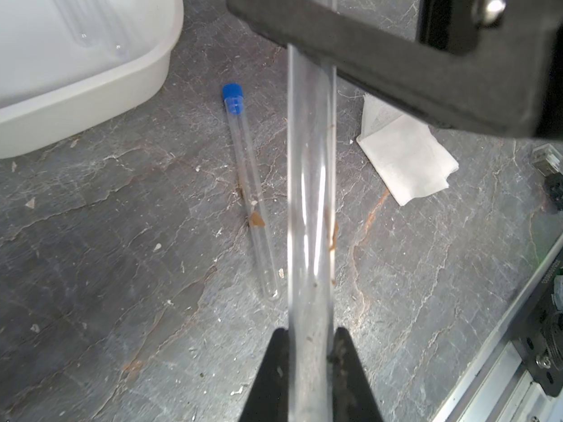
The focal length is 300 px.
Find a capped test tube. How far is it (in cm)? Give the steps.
Pixel: (310, 195)
Edges: (287, 249), (334, 249)
Apparent size = 334 - 287 = 47 px
Actual size ≈ 1.4 cm
Distance from the camera = focal length · actual size / apparent size = 300 · 1.4 / 47 = 8.9 cm
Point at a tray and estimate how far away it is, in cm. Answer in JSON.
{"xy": [12, 123], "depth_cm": 14.2}
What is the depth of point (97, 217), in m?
0.193
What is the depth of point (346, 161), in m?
0.280
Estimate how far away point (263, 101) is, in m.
0.264
